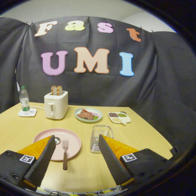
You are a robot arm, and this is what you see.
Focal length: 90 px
Operator: The table located at 11,128 is how far from the camera?
Robot: 292 millimetres
Operator: From the camera, how far is point 97,118?
Robot: 598 millimetres
Operator: Can you tell how far the pink plate located at 72,136 is from the camera?
Robot: 365 millimetres
